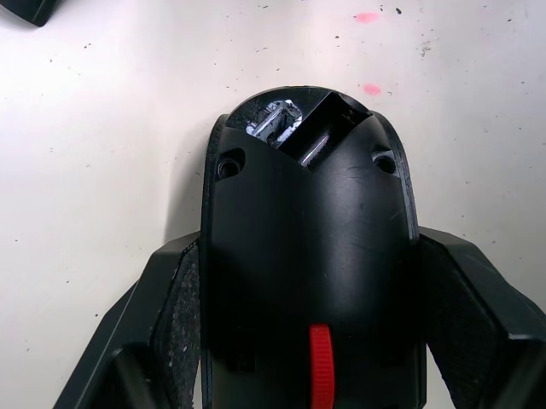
Input: If I drew a straight line from the spot at 102,368 to the spot at 392,204, how long would it be, in cm? Return JSON.
Output: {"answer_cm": 7.1}
Input: Now find how far the red scroll wheel located at 320,367 is from the spot at 447,349. In cm, please. Return JSON.
Output: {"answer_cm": 2.8}
Input: Quick one: depth of the red scroll wheel located at 320,367, in cm? Return JSON.
Output: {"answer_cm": 6.8}
Input: Which sits further from the lens, the spot at 464,227 or the spot at 447,349? Return JSON.
Output: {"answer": "spot at 464,227"}
Input: distance from the spot at 444,303 to the spot at 464,227, in cm? Return JSON.
Output: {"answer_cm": 4.7}
Input: How far back from the lens is the spot at 356,321, in cm? Return JSON.
Output: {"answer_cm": 7.5}
